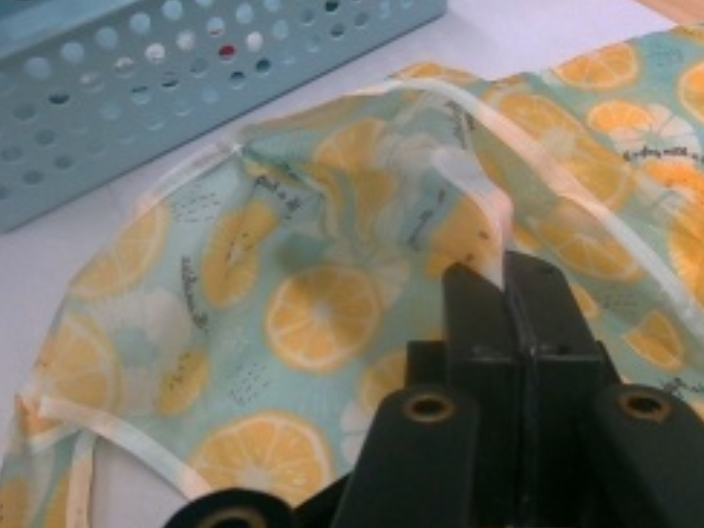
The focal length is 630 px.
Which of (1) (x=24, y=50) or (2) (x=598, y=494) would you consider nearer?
(2) (x=598, y=494)

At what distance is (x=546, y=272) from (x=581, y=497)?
0.139ft

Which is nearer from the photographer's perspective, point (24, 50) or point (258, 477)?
point (258, 477)

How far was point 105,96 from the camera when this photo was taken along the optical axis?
298mm

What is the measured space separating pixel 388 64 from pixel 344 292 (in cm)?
16.0

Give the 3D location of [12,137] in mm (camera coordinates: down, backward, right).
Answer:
(-54, -290, -143)

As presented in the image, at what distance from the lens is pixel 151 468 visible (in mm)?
231

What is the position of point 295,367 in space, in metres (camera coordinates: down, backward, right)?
(0.040, -0.243, -0.020)

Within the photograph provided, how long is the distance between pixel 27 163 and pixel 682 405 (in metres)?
0.302

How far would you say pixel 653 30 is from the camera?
1.092 ft

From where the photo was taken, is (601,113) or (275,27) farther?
(275,27)

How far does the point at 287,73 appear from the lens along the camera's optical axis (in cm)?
34.0

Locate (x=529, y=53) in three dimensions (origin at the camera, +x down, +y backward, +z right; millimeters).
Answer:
(-116, -336, 98)

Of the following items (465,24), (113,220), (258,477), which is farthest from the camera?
(465,24)

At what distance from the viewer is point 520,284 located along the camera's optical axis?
99 mm

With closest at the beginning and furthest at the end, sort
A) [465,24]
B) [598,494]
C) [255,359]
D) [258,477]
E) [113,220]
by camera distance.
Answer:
[598,494]
[258,477]
[255,359]
[113,220]
[465,24]

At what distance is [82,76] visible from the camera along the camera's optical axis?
28.7 centimetres

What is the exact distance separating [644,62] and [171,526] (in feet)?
1.045

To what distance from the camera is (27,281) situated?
11.83 inches

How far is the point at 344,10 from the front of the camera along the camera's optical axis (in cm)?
33.0

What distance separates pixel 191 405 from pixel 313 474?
55mm

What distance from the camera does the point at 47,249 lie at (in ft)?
1.019

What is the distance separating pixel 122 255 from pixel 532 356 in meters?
0.185
